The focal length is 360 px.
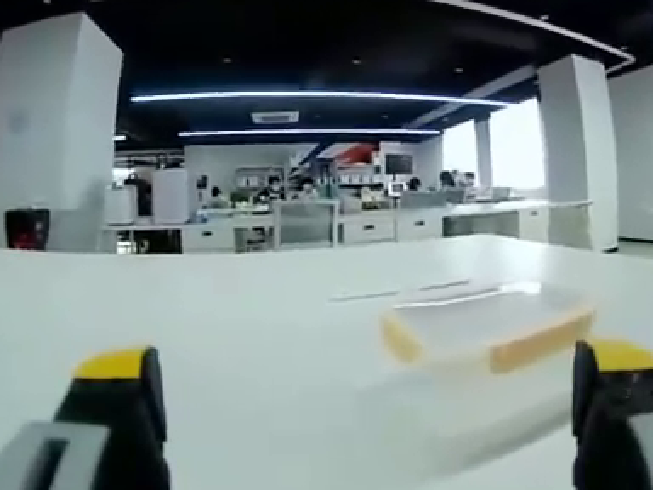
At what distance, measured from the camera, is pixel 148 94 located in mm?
4622

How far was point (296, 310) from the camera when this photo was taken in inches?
23.88

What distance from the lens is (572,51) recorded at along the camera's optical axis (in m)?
3.46

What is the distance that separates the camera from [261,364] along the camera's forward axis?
1.331ft

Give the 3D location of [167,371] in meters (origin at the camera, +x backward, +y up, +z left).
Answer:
(-0.372, -0.153, 0.185)

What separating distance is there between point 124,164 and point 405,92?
15.916ft

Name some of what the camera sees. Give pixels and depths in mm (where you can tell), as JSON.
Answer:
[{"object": "clear plastic storage box", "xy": [487, 332]}, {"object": "white table", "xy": [235, 322], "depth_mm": 553}]

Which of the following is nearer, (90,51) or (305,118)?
(90,51)

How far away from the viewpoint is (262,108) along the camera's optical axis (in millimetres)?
5217

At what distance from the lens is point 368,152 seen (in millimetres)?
5784

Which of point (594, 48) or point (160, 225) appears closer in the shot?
point (160, 225)

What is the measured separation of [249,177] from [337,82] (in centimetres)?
203.3

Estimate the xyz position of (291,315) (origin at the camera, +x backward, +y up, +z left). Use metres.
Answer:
(-0.582, -0.117, 0.058)

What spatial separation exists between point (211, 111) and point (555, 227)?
518.9 centimetres

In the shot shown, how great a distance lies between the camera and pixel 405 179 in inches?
223.55

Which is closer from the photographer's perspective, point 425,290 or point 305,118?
point 425,290

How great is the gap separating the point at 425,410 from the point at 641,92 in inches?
232.62

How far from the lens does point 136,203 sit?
2631 millimetres
